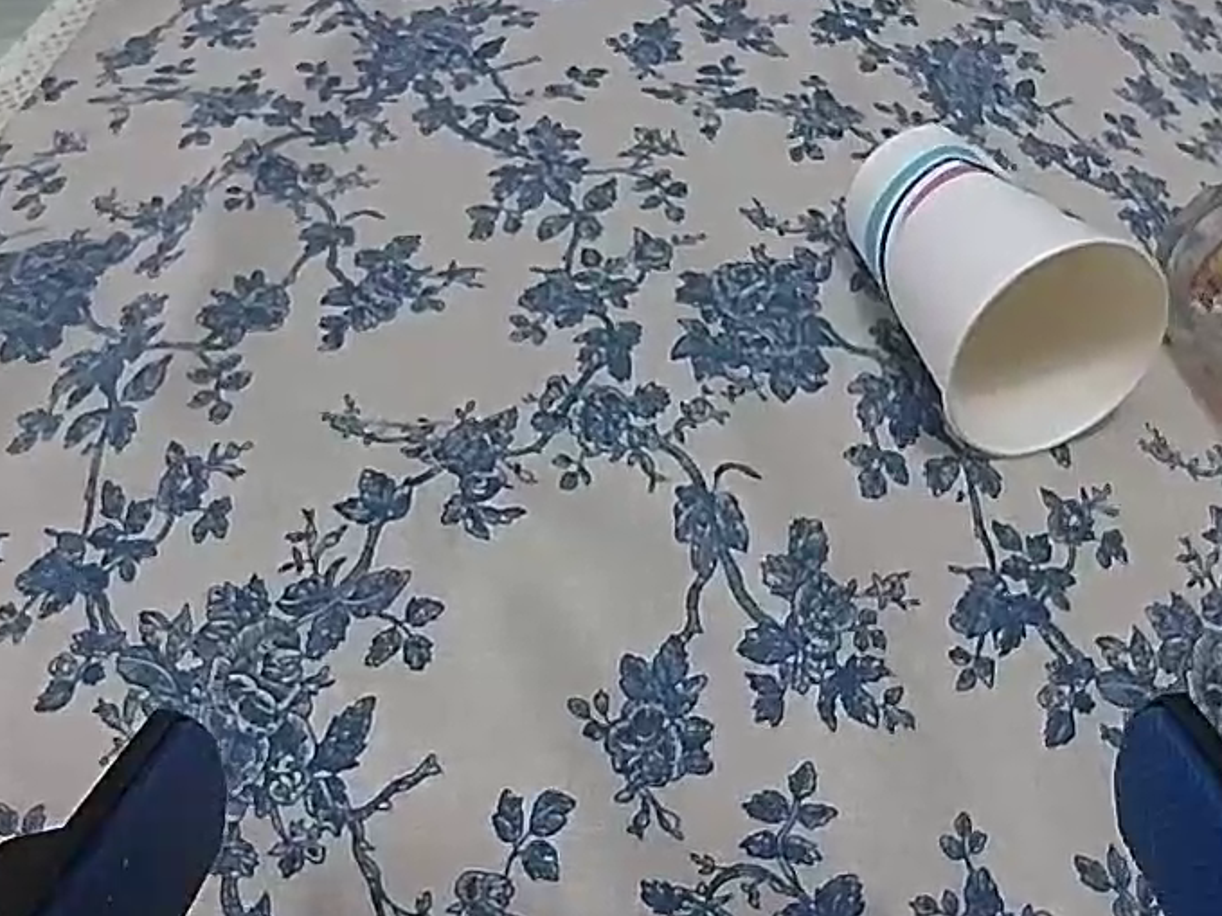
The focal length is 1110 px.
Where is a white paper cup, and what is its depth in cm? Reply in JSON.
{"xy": [1030, 310], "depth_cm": 28.1}
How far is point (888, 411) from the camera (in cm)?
30.9
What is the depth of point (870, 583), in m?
0.27
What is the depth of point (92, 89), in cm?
40.5
